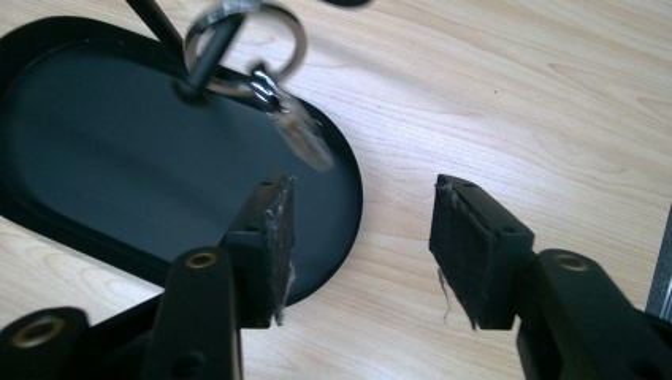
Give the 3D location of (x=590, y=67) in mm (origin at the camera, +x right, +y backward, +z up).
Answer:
(210, -282, 101)

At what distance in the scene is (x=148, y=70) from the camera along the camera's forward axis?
27.2cm

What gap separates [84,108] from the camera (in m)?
0.269

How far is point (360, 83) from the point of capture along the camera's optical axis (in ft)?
0.906

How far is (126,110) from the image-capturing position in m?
0.269

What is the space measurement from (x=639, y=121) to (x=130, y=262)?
412 mm

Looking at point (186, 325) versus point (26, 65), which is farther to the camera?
point (26, 65)

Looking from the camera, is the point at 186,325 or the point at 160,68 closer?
the point at 186,325

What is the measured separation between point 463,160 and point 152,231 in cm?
24.3

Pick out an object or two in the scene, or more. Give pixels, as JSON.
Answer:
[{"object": "key ring", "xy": [246, 40]}]

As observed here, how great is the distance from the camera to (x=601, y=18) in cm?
28.8

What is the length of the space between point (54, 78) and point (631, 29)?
47.3cm

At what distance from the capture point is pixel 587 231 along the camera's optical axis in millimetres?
262

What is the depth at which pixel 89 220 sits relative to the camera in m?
0.257

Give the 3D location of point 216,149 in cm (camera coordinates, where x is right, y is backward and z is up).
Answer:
(-9.2, -26.6, 3.1)

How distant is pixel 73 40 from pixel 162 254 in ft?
0.592

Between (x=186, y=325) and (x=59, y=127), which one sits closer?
(x=186, y=325)

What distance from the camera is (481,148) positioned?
26.9cm
